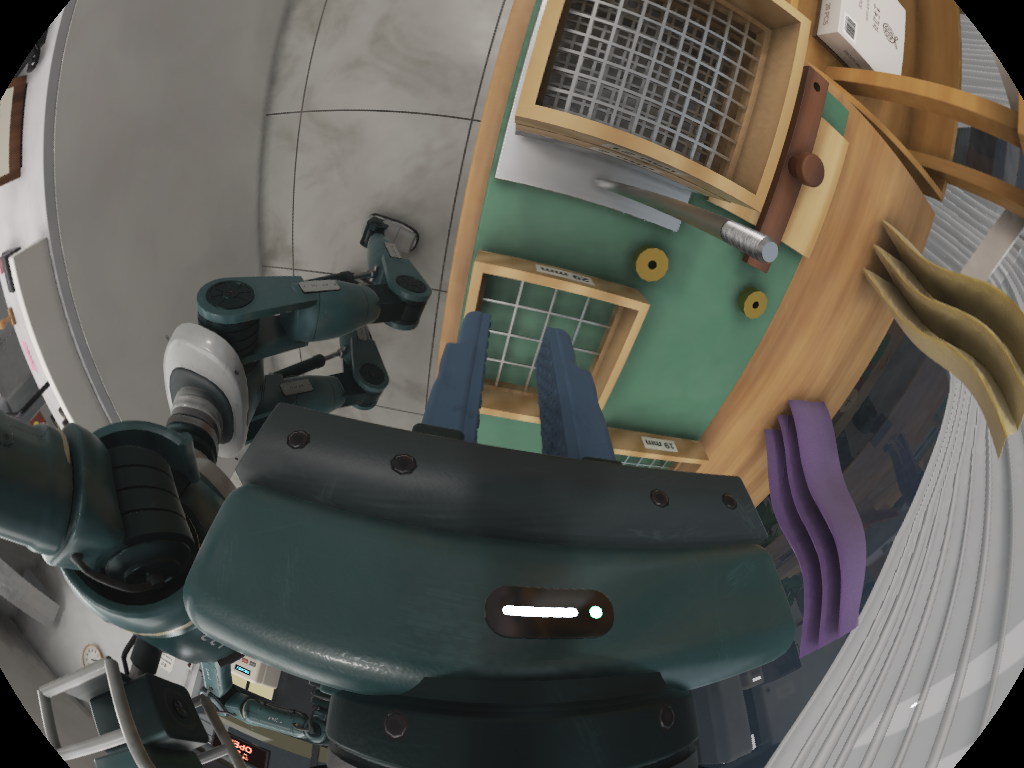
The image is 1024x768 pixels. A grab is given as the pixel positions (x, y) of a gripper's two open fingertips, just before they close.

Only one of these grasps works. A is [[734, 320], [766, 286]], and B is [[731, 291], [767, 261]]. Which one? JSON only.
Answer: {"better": "A", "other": "slips"}

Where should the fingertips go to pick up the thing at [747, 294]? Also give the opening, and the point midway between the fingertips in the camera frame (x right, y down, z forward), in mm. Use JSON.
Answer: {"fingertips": [[735, 318], [761, 279]], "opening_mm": 52, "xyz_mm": [251, -90, 309]}

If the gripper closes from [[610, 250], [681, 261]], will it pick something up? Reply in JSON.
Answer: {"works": true}

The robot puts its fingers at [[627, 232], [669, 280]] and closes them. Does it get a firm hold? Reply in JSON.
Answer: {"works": true}

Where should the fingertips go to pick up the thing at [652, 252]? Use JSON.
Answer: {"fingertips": [[618, 240], [669, 280]]}

